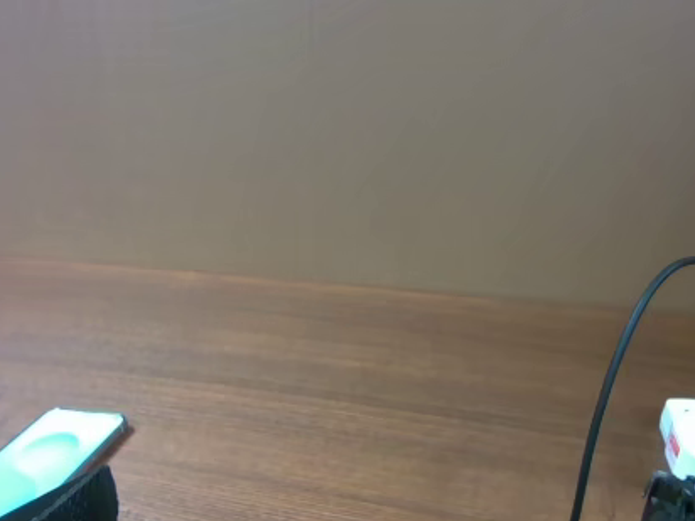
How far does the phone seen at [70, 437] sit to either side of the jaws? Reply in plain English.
The lateral move that lines the hand up with the phone seen at [70, 437] is 22.0 cm to the left.
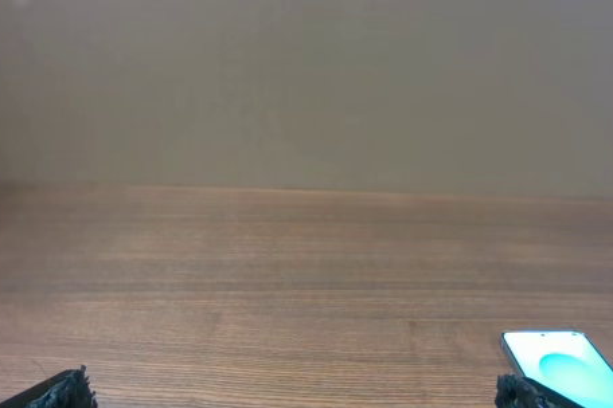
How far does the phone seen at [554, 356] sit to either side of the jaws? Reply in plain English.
The lateral move that lines the hand up with the phone seen at [554, 356] is 19.5 cm to the right.
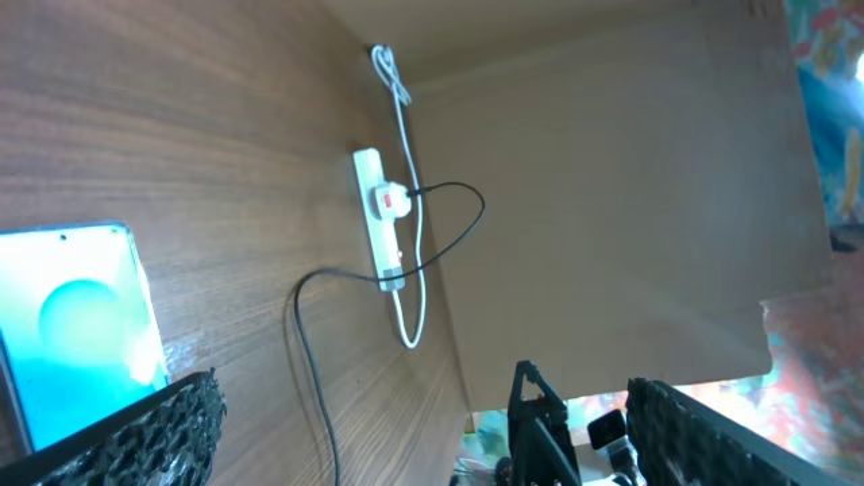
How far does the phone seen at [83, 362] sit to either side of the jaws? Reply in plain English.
The lateral move that lines the hand up with the phone seen at [83, 362] is 16.5 cm to the left.
